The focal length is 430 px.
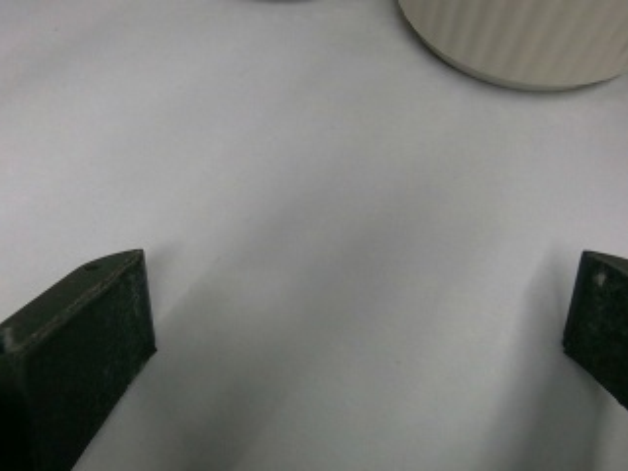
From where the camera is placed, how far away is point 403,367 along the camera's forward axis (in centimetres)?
9.3

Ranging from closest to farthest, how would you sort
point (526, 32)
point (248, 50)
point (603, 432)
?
1. point (603, 432)
2. point (526, 32)
3. point (248, 50)

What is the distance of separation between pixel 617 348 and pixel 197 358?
0.08 metres

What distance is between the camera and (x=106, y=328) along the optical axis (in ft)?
0.23

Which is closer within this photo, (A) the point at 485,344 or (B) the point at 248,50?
(A) the point at 485,344

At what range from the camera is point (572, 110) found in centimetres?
12.5

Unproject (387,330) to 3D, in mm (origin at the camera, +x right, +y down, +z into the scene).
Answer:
(17, 22, 97)

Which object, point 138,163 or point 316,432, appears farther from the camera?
point 138,163

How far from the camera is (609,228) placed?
10.7 centimetres

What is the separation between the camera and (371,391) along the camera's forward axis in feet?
0.30

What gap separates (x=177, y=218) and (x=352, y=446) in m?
0.07

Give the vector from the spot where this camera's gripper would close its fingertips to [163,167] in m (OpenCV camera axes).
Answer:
(-0.053, -0.026, 0.005)

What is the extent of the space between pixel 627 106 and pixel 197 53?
13.3 centimetres

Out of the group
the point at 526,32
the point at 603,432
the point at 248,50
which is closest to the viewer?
the point at 603,432

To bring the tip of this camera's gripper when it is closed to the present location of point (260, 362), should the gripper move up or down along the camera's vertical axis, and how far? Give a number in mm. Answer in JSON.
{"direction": "down", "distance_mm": 20}

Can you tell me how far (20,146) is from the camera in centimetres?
12.3

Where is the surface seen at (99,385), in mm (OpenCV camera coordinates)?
(-35, 24, 69)

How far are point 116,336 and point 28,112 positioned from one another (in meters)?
0.09

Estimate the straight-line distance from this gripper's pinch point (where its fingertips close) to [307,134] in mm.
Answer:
40

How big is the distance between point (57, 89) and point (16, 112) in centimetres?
1.4

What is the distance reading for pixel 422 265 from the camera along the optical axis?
104 mm

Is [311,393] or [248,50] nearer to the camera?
[311,393]

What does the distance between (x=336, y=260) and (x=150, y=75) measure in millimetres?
85

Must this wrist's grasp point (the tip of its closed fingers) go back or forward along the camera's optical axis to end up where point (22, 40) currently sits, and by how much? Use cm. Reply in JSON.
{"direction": "forward", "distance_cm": 2.9}

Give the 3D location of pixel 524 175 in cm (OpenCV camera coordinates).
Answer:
(5.7, -1.6, 11.5)

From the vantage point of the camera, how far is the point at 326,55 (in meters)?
0.14

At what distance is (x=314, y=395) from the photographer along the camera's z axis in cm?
9.1
